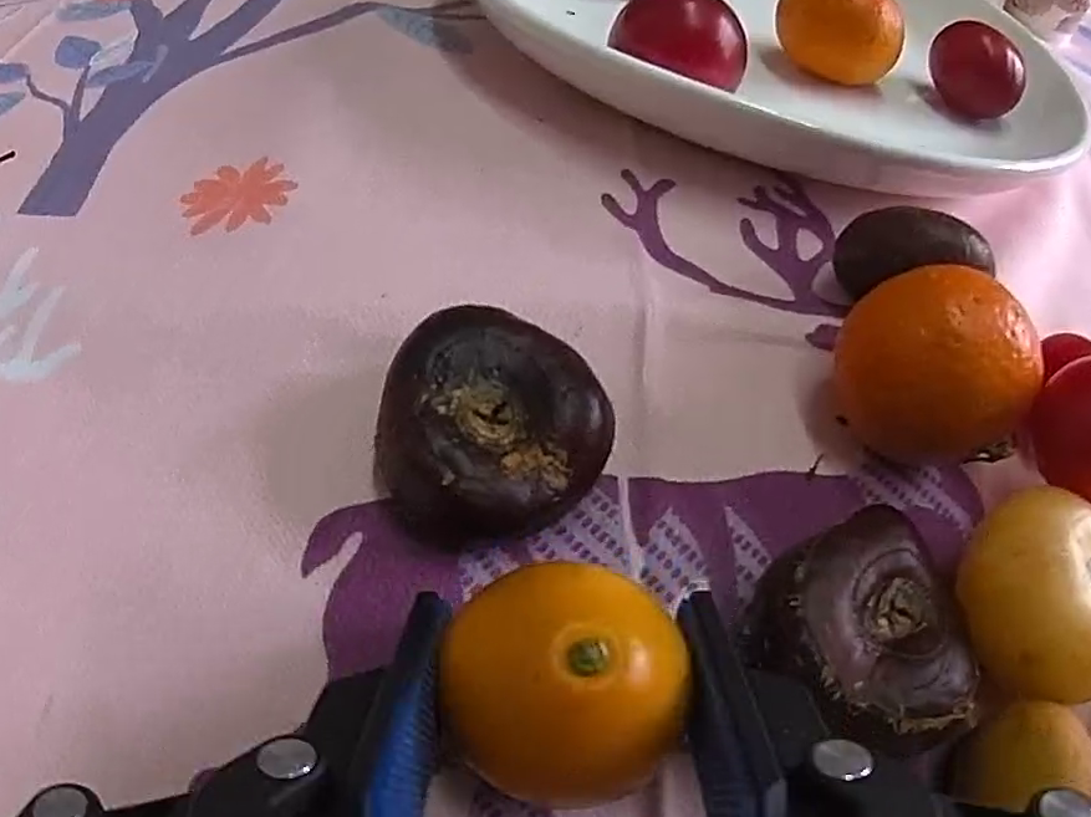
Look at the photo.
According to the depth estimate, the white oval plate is 17.1 cm from the camera.
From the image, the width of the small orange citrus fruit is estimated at 3.4 cm.
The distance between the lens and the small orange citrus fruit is 9.0 cm.
